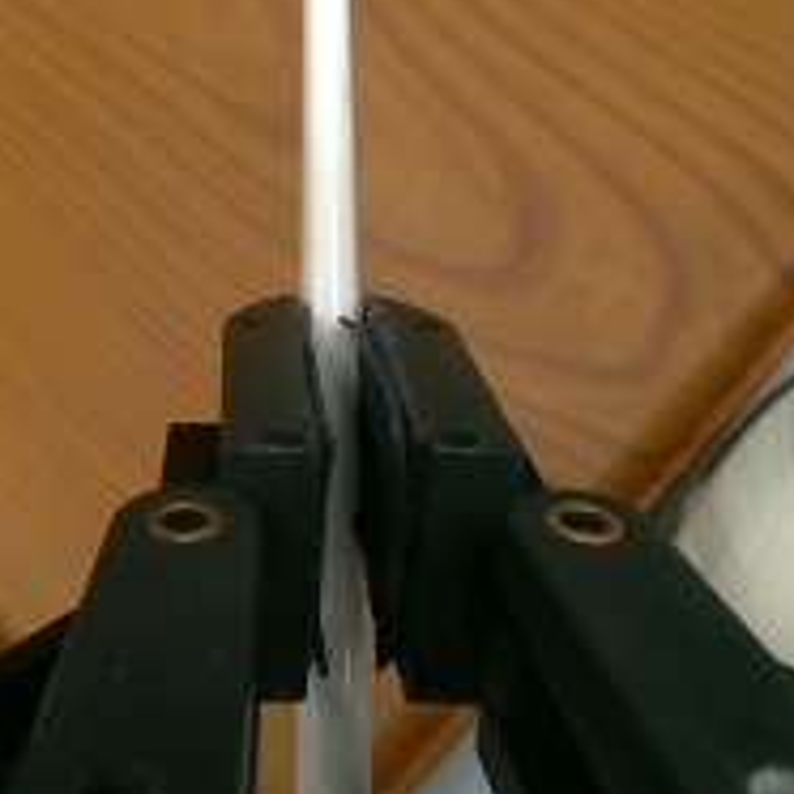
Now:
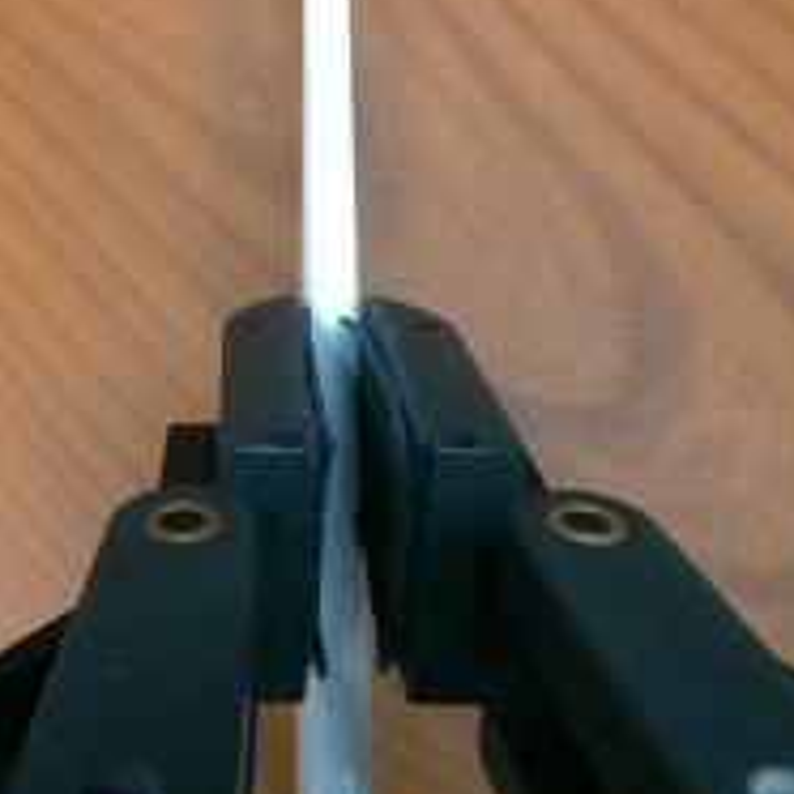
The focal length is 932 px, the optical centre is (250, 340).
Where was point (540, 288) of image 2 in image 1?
[456, 196]
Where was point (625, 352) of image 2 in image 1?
[514, 233]
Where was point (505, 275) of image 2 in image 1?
[432, 189]
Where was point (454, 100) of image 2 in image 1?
[395, 81]
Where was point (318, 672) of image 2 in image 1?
on the gripper
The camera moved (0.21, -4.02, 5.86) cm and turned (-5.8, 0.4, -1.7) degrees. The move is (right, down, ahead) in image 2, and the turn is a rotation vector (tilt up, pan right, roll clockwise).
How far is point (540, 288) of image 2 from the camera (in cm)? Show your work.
Same point in image 1: (456, 196)
Lens distortion: small
Corrected for the turn = (456, 196) rotated by (5.8, -0.4, 1.7) degrees = (459, 104)
Shift in y = 104 − 288 = -184 px
Pixels from centre = 104 − 340 = -236 px
Depth = (focal length × move down − pixels from centre × move ahead) ÷ shift = (932 × (-4.02) − (-236) × 5.86) ÷ (-184) = (-3746.64 − (-1382.96)) ÷ (-184) = -2363.68 ÷ (-184) = 12.8 cm
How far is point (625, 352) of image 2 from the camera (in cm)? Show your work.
Same point in image 1: (514, 233)
Lens distortion: small
Corrected for the turn = (514, 233) rotated by (5.8, -0.4, 1.7) degrees = (516, 144)
Shift in y = 144 − 352 = -208 px
Pixels from centre = 144 − 340 = -196 px
Depth = (focal length × move down − pixels from centre × move ahead) ÷ shift = (932 × (-4.02) − (-196) × 5.86) ÷ (-208) = (-3746.64 − (-1148.56)) ÷ (-208) = -2598.08 ÷ (-208) = 12.5 cm
